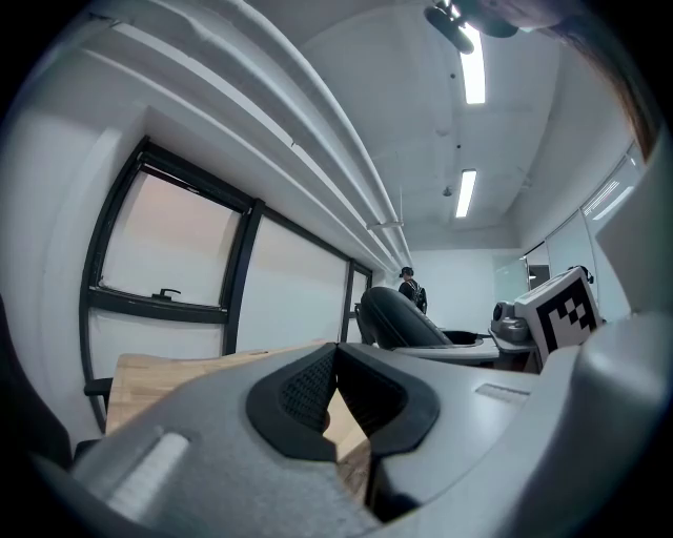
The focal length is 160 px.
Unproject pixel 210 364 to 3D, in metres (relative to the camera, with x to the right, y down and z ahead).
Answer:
(-0.564, 0.441, 0.537)

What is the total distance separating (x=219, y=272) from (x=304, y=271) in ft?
2.860

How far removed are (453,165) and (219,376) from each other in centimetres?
326.2

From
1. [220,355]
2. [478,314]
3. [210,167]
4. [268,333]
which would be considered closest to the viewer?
[210,167]

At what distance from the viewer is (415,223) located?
3934 mm

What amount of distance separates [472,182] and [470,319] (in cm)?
299.7

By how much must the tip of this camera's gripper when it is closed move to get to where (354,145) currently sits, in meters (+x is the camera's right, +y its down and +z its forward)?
(0.106, -0.792, 0.716)

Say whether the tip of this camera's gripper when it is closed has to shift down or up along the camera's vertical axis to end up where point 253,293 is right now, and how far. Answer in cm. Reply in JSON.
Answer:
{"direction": "down", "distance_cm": 16.7}

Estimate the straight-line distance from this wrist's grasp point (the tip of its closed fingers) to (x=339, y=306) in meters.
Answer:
2.266

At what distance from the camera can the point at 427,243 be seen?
3839 millimetres

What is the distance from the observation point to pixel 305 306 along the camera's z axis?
1707 millimetres

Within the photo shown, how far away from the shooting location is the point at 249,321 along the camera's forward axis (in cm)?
113.8

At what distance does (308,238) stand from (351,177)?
2.670 ft

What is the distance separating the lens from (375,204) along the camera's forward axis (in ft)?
4.926

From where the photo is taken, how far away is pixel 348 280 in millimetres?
2479

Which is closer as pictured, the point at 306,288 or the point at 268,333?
the point at 268,333

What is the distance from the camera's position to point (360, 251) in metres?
2.210

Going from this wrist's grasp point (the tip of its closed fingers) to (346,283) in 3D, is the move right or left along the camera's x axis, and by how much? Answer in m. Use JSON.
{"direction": "right", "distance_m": 0.153}

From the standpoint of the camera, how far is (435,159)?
6.497 ft

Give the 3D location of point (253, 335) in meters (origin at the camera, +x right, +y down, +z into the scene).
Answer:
(-0.677, 0.572, 1.162)

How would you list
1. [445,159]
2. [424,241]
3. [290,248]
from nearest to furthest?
[290,248] < [445,159] < [424,241]

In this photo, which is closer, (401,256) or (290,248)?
(290,248)

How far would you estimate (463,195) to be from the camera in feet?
6.573

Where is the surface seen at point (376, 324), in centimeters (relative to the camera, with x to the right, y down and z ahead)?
(3.9, 5.6, 14.5)

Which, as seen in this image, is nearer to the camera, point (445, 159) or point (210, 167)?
point (210, 167)

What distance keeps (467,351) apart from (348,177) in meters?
1.277

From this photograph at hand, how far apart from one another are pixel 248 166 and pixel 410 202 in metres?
3.264
